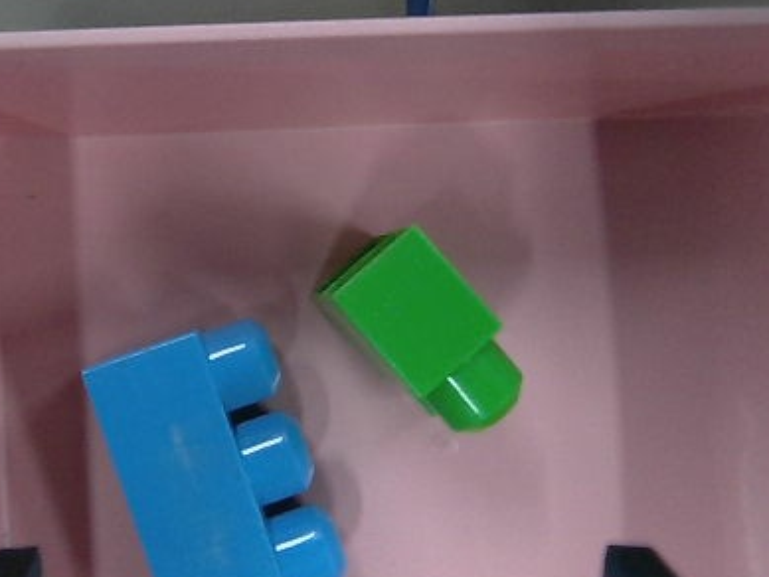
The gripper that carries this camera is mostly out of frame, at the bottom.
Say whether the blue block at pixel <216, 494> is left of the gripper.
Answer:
Yes.
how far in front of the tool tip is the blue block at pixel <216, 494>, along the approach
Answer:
Around 0.118 m.
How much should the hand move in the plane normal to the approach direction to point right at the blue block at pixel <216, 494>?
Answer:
Left by 0.026 m, down by 0.037 m.
